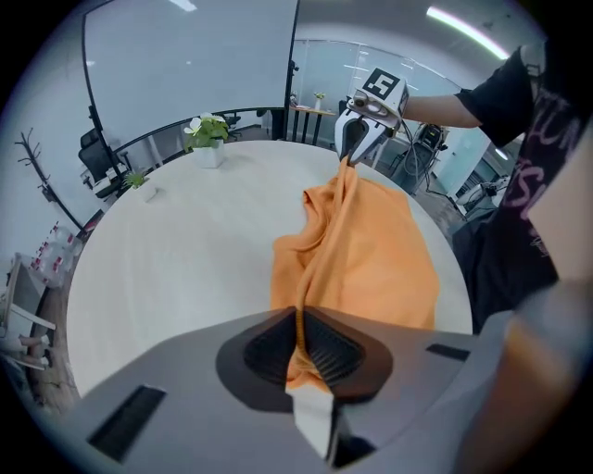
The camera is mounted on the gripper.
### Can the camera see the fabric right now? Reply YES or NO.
YES

